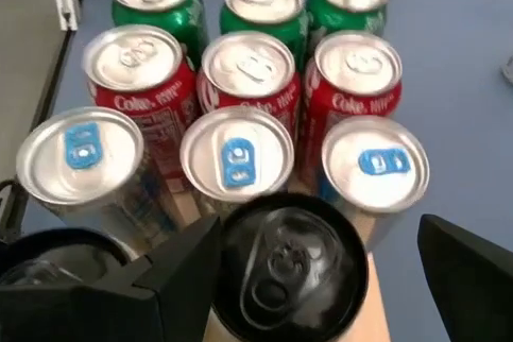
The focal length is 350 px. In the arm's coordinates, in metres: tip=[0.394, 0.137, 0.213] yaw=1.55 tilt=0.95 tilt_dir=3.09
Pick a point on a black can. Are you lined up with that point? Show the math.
Black can: at (293, 271)
Where the gripper would land, going straight down: (319, 250)
Offset right in the picture ≈ -0.009 m
Offset up in the picture ≈ -0.008 m
Picture right, in the arm's axes = (cos(yaw), sin(yaw)) = (cos(1.55), sin(1.55)) = (0.021, 1.000)
Picture up, in the arm's axes = (-sin(yaw), cos(yaw)) = (-1.000, 0.021)
Move = offset right × picture right + offset up × picture up = -0.009 × (0.021, 1.000) + (-0.008) × (-1.000, 0.021) = (0.008, -0.009) m
Target = tip + move = (0.394, 0.137) + (0.008, -0.009) = (0.402, 0.128) m
Distance to move = √(0.008² + (-0.009)²) = 0.012 m
Lined up (within 0.02 m)? 0.012 < 0.02, so yes
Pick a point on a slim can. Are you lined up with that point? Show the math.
Slim can: at (374, 180)
Where the gripper would land, going straight down: (319, 250)
Offset right in the picture ≈ 0.030 m
Offset up in the picture ≈ 0.042 m
Picture right, in the arm's axes = (cos(yaw), sin(yaw)) = (cos(1.55), sin(1.55)) = (0.021, 1.000)
Picture up, in the arm's axes = (-sin(yaw), cos(yaw)) = (-1.000, 0.021)
Move = offset right × picture right + offset up × picture up = 0.030 × (0.021, 1.000) + 0.042 × (-1.000, 0.021) = (-0.041, 0.031) m
Target = tip + move = (0.394, 0.137) + (-0.041, 0.031) = (0.353, 0.168) m
Distance to move = √((-0.041)² + 0.031²) = 0.051 m
Lined up (within 0.02 m)? 0.051 ≥ 0.02, so no
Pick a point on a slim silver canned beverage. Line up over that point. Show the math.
Slim silver canned beverage: at (88, 174)
Where the gripper would land, going straight down: (319, 250)
Offset right in the picture ≈ -0.098 m
Offset up in the picture ≈ 0.036 m
Picture right, in the arm's axes = (cos(yaw), sin(yaw)) = (cos(1.55), sin(1.55)) = (0.021, 1.000)
Picture up, in the arm's axes = (-sin(yaw), cos(yaw)) = (-1.000, 0.021)
Move = offset right × picture right + offset up × picture up = -0.098 × (0.021, 1.000) + 0.036 × (-1.000, 0.021) = (-0.038, -0.097) m
Target = tip + move = (0.394, 0.137) + (-0.038, -0.097) = (0.356, 0.040) m
Distance to move = √((-0.038)² + (-0.097)²) = 0.104 m
Lined up before moving (within 0.02 m)? 0.104 ≥ 0.02, so no
